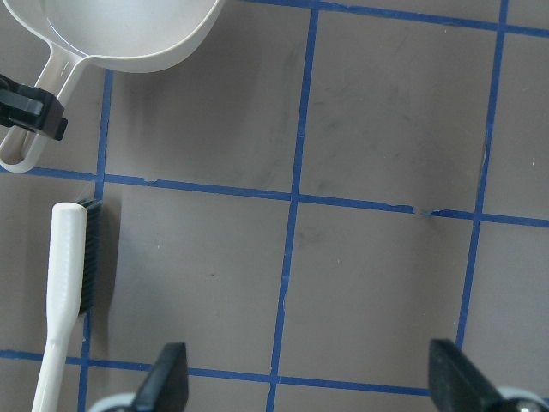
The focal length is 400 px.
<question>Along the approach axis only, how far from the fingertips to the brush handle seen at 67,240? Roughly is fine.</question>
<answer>0.28 m.</answer>
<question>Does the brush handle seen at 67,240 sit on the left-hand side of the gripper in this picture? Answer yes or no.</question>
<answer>Yes.</answer>
